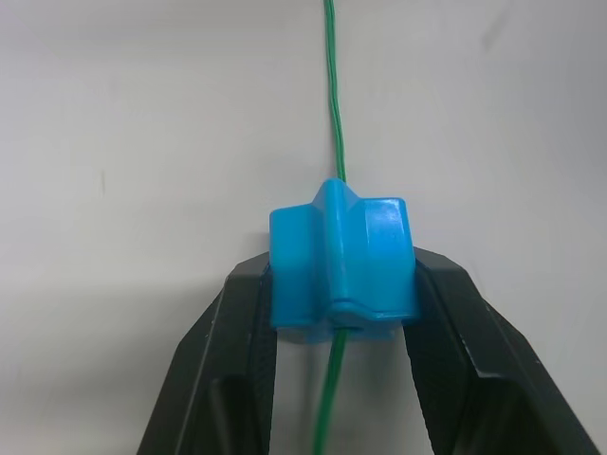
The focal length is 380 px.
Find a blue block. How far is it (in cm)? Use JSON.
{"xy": [342, 258], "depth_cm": 7.4}
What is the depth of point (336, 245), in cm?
7.5
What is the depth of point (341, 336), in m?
0.087
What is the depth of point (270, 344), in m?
0.081
